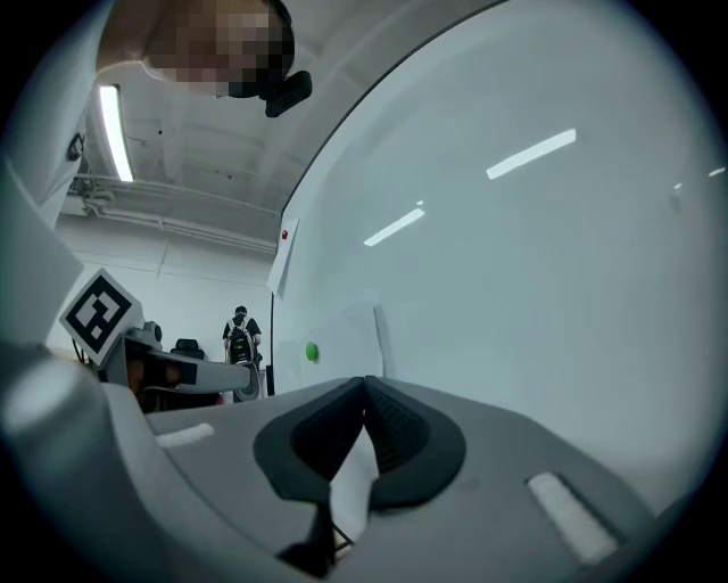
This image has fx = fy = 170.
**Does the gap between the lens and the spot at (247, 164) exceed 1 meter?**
yes

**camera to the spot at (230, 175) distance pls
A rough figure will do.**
2.14 meters

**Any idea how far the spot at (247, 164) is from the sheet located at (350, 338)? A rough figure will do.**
3.32 meters

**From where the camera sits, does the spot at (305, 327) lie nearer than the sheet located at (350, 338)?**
no

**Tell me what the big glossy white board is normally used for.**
It is normally used for writing and drawing on with dry-erase markers.

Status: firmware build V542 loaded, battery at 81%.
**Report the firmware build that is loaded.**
V542

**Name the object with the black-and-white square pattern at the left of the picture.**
It is a fiducial marker tag, the kind a camera can track.

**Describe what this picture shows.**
A wide-angle view from a gripper shows its dark fingers near a whiteboard with papers pinned by magnets, with one person close by at the top left and another in the background.

